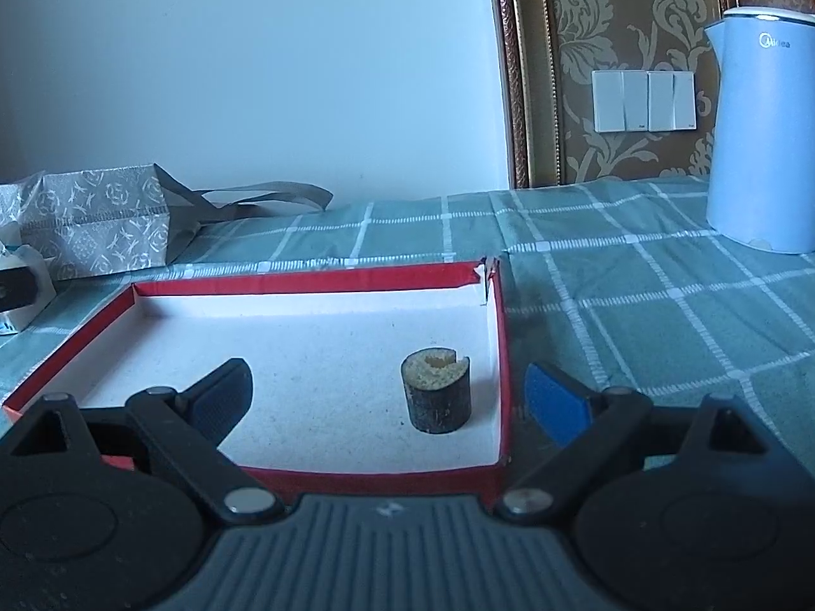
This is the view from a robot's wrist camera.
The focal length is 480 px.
Q: After img = np.flipud(img), which side of the blue kettle is the dark cylinder seen at 435,379 on, left or right?
a. left b. right
A: a
Q: From the camera's view, which side of the dark cylinder seen at 435,379 should I push, right or left, to slide it away from the blue kettle?
a. right b. left
A: a
Q: Scanning this photo from bottom to top, which of the dark cylinder seen at 435,379 or the blue kettle do you reach last?
a. the dark cylinder b. the blue kettle
A: b
